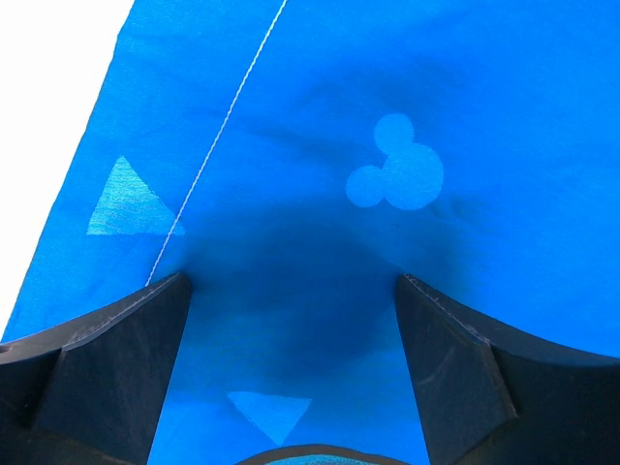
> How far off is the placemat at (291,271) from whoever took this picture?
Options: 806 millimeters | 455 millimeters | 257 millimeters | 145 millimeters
145 millimeters
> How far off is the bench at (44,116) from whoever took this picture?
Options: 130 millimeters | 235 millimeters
130 millimeters
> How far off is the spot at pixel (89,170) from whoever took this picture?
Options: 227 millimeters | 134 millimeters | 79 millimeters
134 millimeters
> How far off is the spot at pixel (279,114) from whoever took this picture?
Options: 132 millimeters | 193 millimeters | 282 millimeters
132 millimeters
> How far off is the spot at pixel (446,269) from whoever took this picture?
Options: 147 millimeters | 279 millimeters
147 millimeters
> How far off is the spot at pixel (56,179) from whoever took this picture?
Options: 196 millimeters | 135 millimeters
135 millimeters
